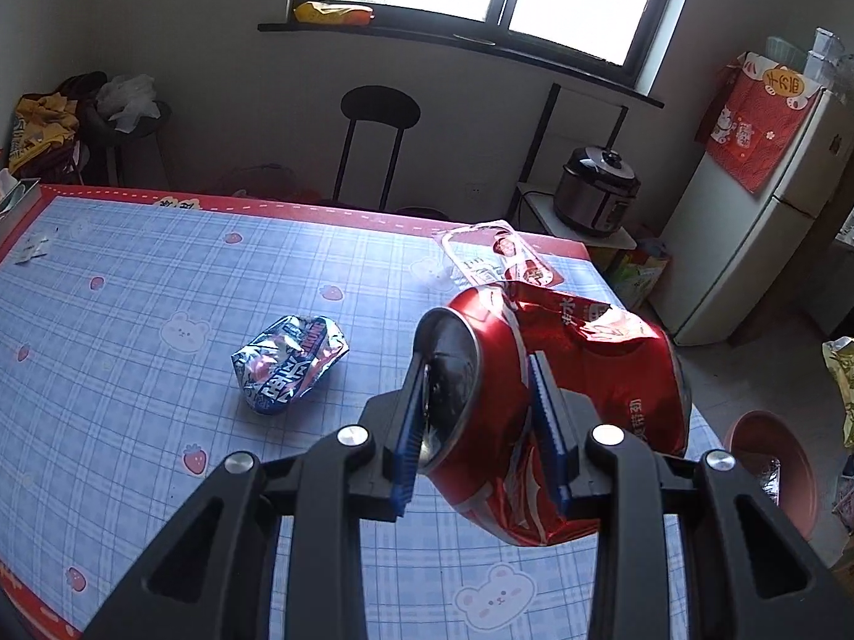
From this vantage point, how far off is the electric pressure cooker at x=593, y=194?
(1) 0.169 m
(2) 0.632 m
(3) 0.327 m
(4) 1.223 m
4
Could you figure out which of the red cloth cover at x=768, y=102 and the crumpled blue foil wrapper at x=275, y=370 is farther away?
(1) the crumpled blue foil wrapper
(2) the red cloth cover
2
